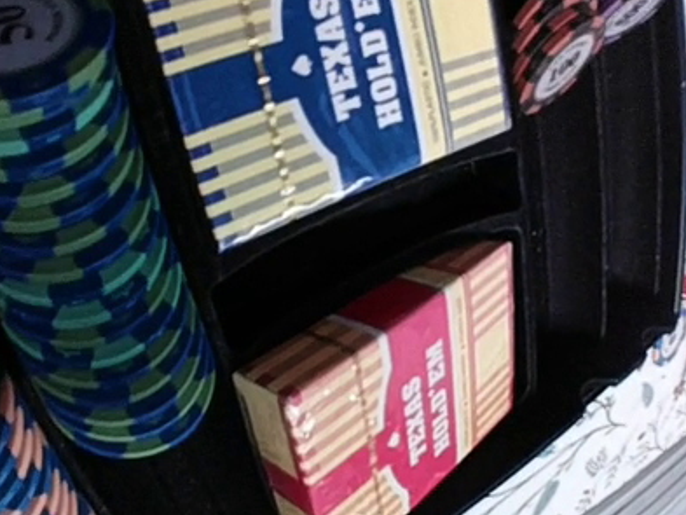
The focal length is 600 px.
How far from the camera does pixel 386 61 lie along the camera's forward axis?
0.133 m

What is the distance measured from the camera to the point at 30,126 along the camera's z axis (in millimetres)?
86

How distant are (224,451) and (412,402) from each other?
0.053 metres

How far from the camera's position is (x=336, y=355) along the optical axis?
0.135 metres

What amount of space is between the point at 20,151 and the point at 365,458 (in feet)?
0.351

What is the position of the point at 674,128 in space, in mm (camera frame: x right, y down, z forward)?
(133, -51, 210)

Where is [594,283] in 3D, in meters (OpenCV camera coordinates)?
(0.098, 0.010, 0.217)

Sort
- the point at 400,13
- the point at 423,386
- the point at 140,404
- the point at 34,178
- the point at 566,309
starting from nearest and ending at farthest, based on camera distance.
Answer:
1. the point at 34,178
2. the point at 140,404
3. the point at 400,13
4. the point at 423,386
5. the point at 566,309

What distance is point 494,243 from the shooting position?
175 mm

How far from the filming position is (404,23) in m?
0.133

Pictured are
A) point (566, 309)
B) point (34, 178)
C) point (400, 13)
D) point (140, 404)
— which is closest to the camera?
point (34, 178)

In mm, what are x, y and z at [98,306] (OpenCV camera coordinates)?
(-44, 9, 102)

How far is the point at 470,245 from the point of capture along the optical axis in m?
0.175

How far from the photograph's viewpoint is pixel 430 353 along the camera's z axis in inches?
6.16

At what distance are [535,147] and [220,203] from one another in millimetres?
120

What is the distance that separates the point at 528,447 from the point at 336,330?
0.097 m

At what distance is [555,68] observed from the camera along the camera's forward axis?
0.163 m

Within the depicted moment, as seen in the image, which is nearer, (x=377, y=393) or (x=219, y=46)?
(x=219, y=46)

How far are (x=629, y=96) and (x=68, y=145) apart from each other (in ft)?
0.666

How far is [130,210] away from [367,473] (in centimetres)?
9.0

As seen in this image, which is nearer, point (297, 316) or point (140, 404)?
point (140, 404)

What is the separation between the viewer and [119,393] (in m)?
0.108
